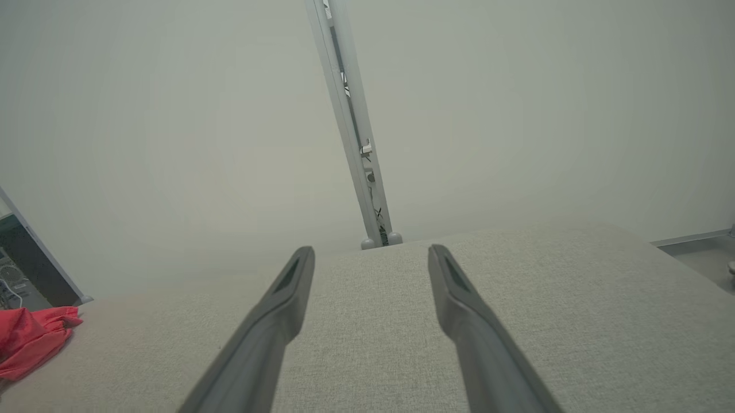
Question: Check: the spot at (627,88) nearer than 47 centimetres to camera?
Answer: no

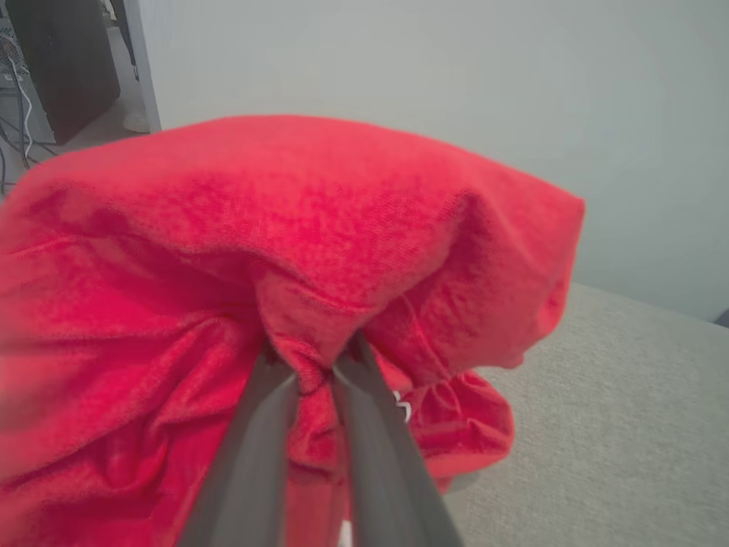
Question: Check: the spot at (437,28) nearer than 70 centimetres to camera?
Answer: yes

